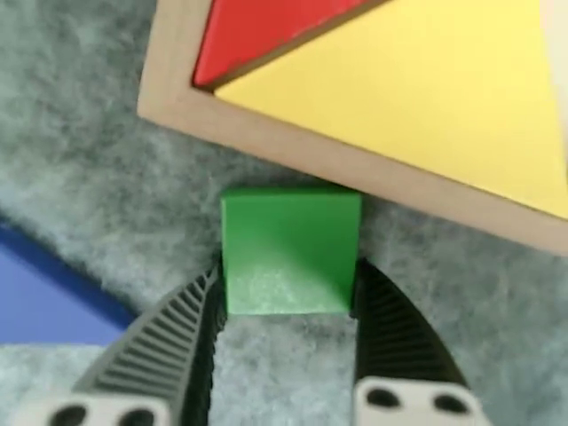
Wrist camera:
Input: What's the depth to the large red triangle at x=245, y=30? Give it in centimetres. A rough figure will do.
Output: 8 cm
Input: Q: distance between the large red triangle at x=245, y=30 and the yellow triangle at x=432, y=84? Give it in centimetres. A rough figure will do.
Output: 4 cm
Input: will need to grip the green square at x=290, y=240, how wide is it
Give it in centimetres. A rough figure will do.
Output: 4 cm
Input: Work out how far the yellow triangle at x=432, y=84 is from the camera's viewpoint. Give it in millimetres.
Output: 87 mm
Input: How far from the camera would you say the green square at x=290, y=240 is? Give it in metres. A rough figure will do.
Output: 0.10 m
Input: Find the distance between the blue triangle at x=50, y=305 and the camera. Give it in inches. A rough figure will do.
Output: 4 in
